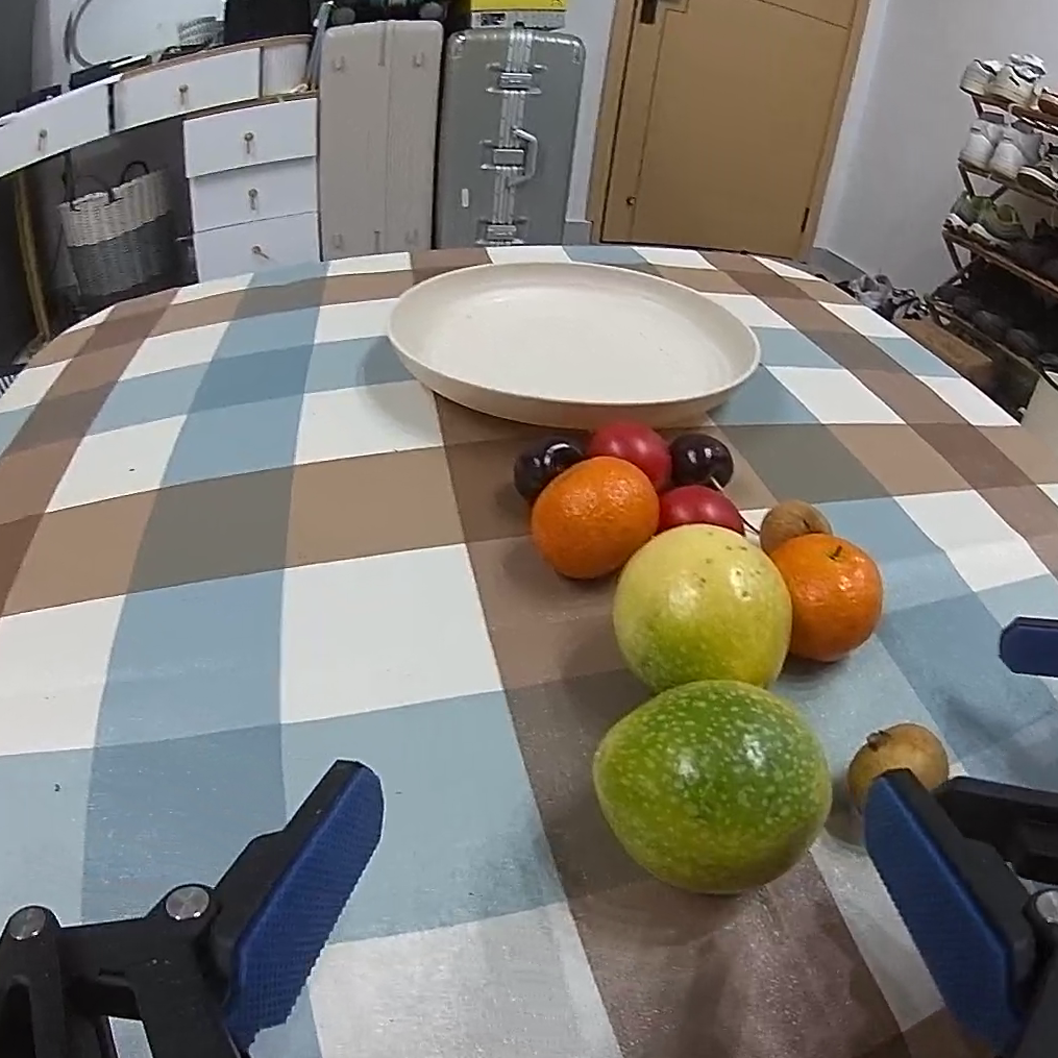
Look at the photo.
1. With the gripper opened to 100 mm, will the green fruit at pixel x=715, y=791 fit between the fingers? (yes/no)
Yes
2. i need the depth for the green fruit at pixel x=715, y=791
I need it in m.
0.12 m
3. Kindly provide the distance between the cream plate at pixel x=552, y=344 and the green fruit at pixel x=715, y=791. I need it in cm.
29 cm
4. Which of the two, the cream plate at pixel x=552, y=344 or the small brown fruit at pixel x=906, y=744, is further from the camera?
The cream plate
